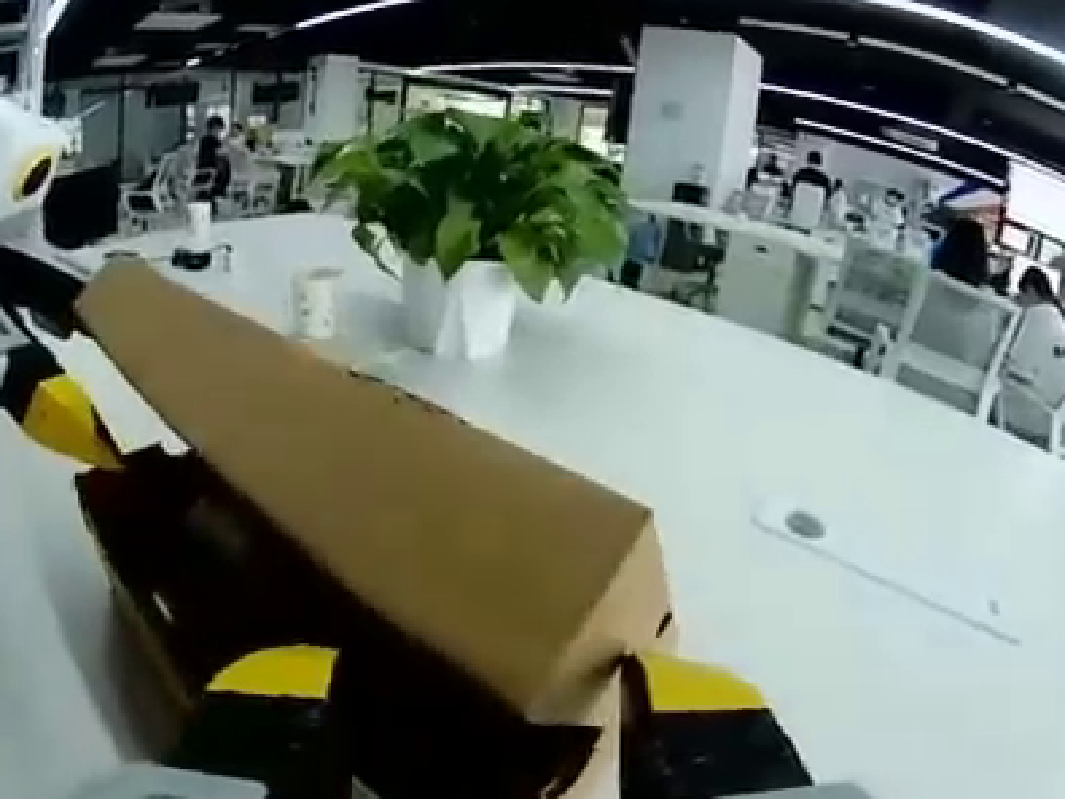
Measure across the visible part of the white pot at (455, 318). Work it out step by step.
Real span ~ 13.5 cm
Edges: (404, 310), (512, 310)
Apparent span = 512 - 404 = 108 px
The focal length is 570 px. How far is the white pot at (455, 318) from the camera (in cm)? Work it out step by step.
Distance = focal length * real span / apparent span = 570 * 13.5 / 108 = 71.2 cm
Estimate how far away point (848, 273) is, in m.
2.513
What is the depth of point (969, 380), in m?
1.477
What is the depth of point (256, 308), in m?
0.825
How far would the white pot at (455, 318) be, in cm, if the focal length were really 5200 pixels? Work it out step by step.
Distance = focal length * real span / apparent span = 5200 * 13.5 / 108 = 650.0 cm
